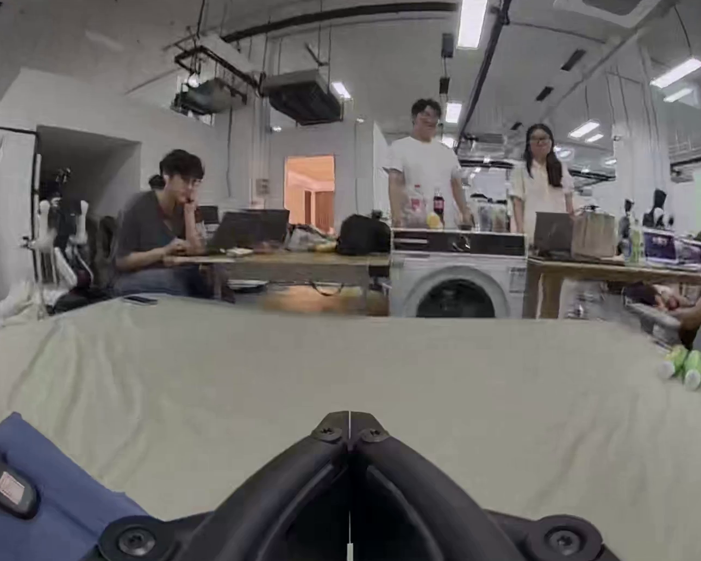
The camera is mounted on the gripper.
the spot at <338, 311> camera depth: 149 centimetres
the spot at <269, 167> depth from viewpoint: 626 centimetres
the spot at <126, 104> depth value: 346 centimetres
